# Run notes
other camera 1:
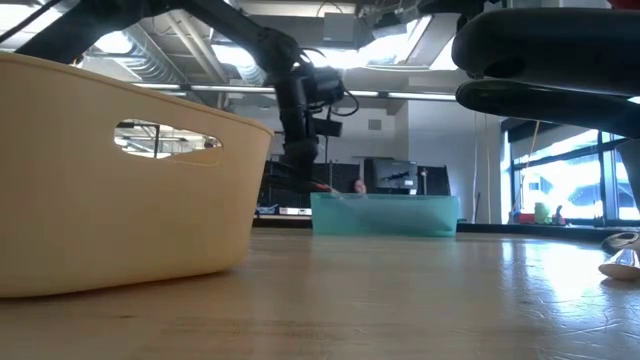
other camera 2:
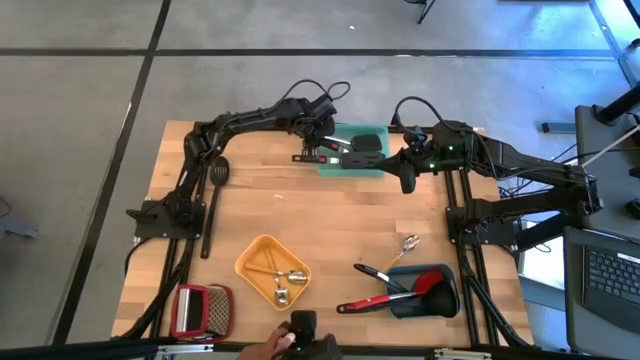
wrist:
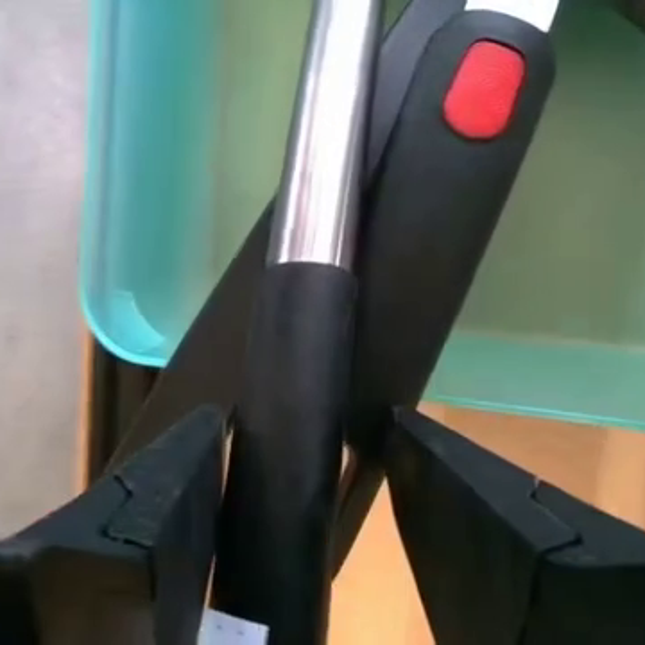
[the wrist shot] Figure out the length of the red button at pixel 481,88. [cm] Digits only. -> 1.7
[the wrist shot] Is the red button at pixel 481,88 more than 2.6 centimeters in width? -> No.
